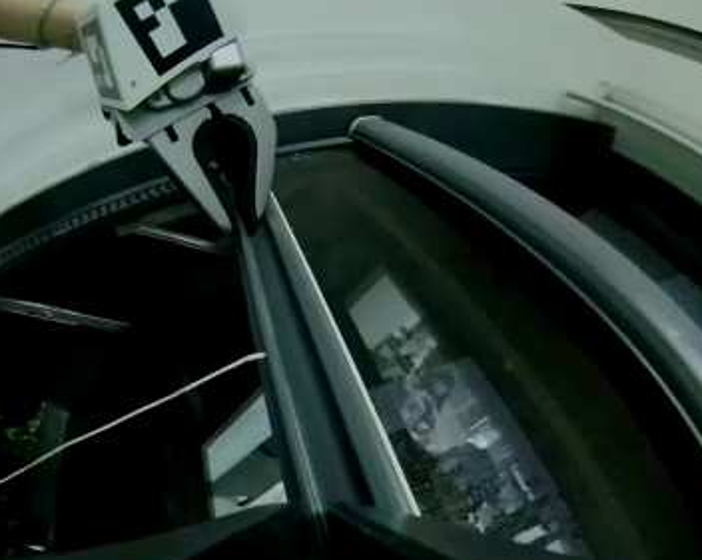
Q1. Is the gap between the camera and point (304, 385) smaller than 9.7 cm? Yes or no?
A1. no

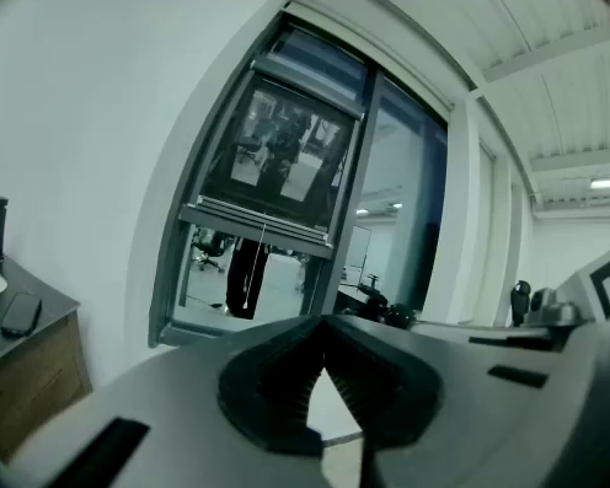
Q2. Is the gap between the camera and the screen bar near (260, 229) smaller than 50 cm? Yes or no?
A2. no

